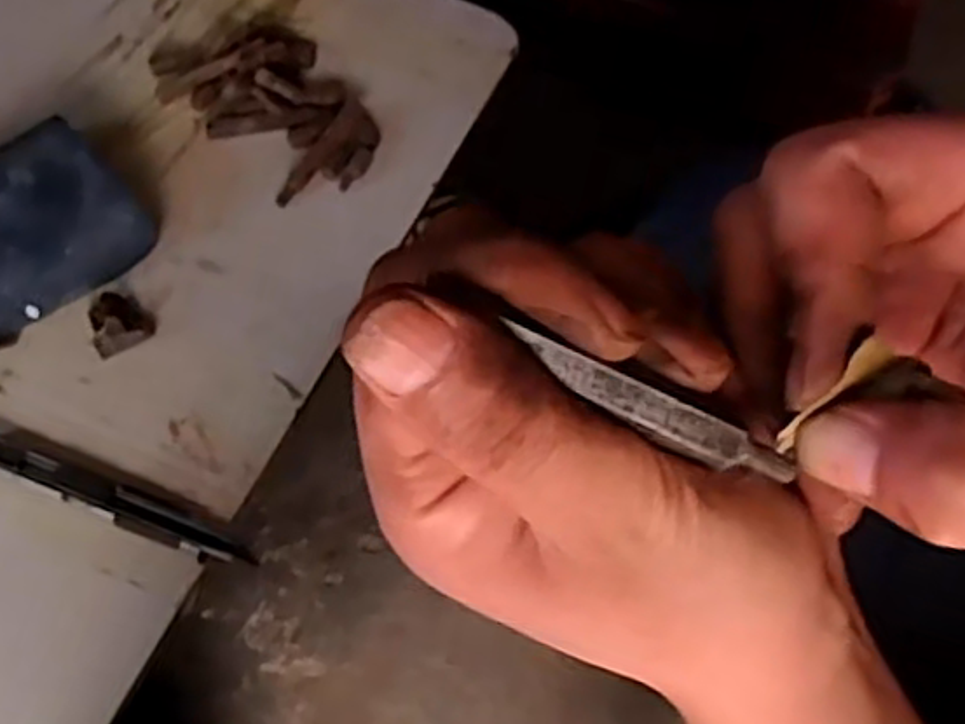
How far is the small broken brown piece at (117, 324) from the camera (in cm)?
54.4
